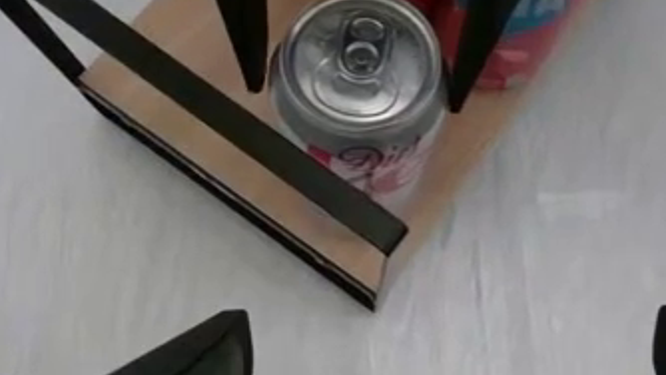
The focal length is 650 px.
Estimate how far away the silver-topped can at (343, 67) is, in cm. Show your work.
Real span ≈ 6.2 cm
Edge pixels: (290, 30), (435, 132)
Span in pixels = sqrt((435 - 290)^2 + (132 - 30)^2) = 177 px
Distance = focal length * real span / span in pixels = 650 * 6.2 / 177 = 22.8 cm
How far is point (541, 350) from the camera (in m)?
0.367
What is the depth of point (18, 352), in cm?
34.9
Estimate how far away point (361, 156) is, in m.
0.232
